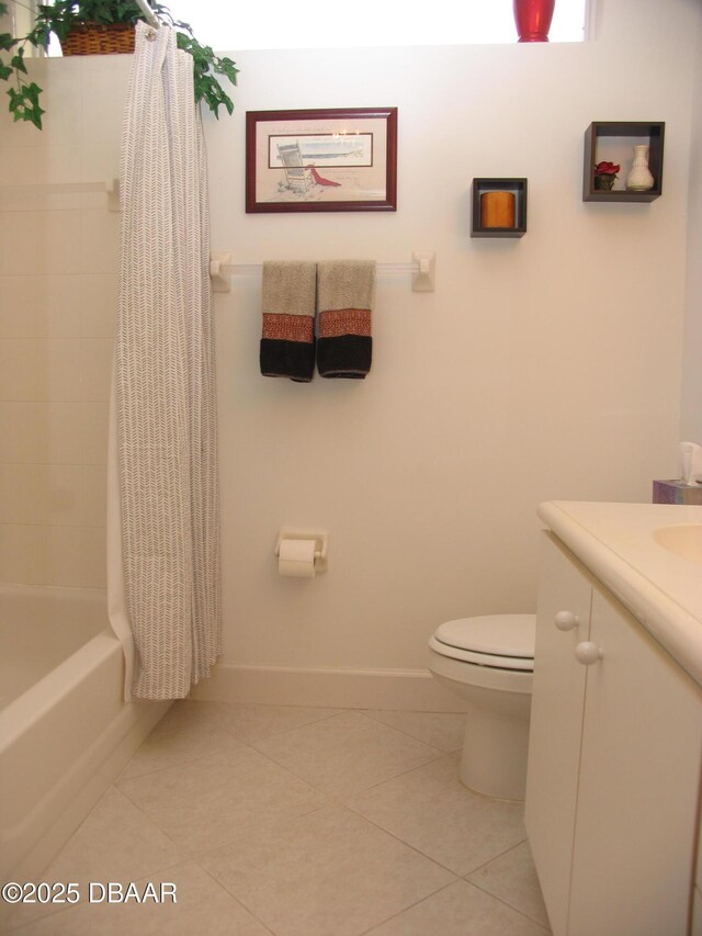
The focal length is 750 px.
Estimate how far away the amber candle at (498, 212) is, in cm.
216.6
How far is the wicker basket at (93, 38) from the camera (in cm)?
210.0
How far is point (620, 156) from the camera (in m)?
2.160
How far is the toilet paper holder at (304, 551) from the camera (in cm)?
239.5
